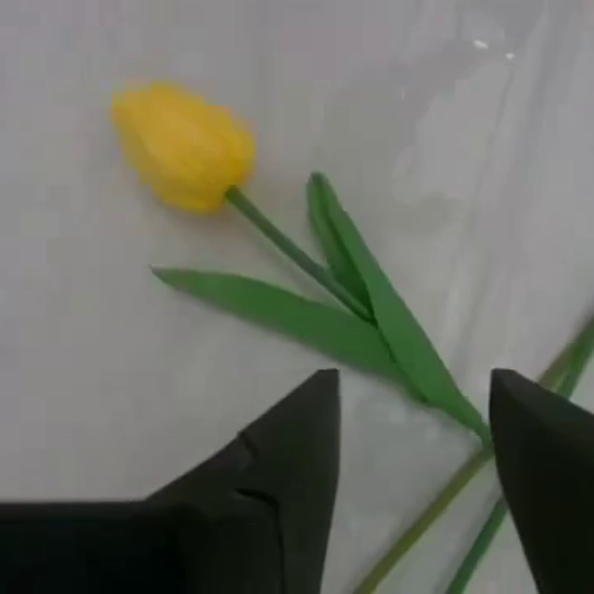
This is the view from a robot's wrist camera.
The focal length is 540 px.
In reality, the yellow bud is 0.03 metres wide.
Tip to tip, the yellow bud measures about 0.05 metres.
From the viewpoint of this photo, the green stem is 0.18 metres away.
